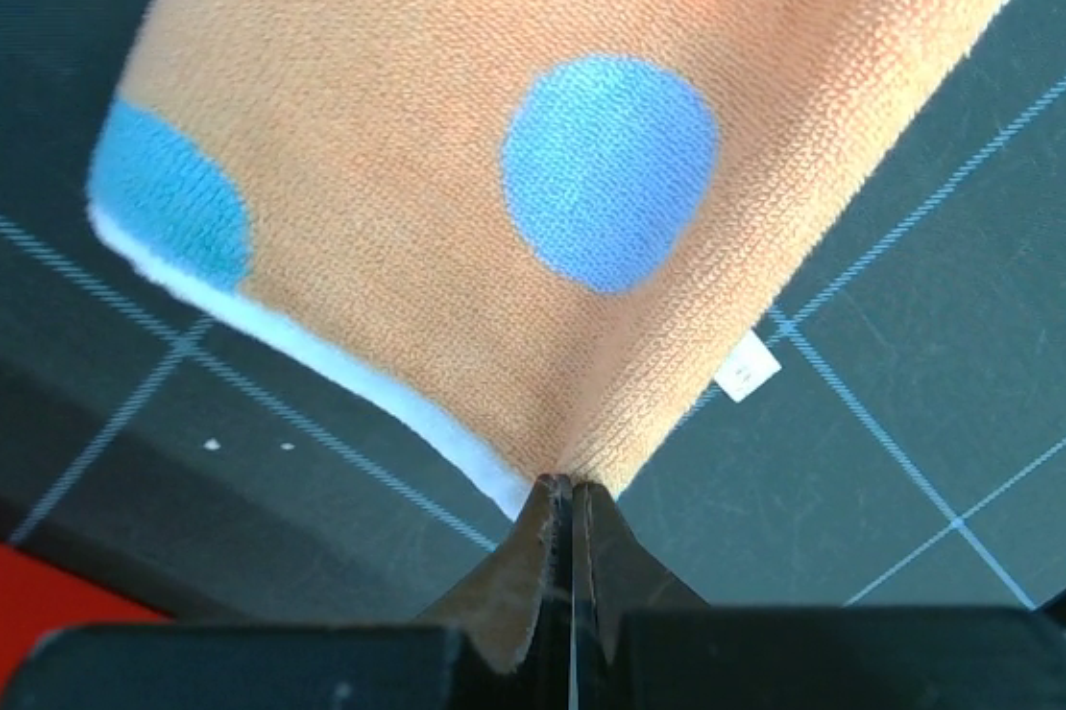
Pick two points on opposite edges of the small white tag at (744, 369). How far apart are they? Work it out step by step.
True span ≈ 1.7 cm
Edges: (723, 390), (767, 347)
Span in the image = √((767 - 723)² + (390 - 347)²) = 62 px
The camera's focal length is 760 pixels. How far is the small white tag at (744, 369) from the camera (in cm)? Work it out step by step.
Depth = focal length × true span / span in the image = 760 × 1.7 / 62 = 20.8 cm
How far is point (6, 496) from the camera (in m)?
0.18
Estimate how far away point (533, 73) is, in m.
0.13
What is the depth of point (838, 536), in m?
0.25
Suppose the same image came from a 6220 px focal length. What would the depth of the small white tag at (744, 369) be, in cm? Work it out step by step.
Depth = focal length × true span / span in the image = 6220 × 1.7 / 62 = 170.5 cm
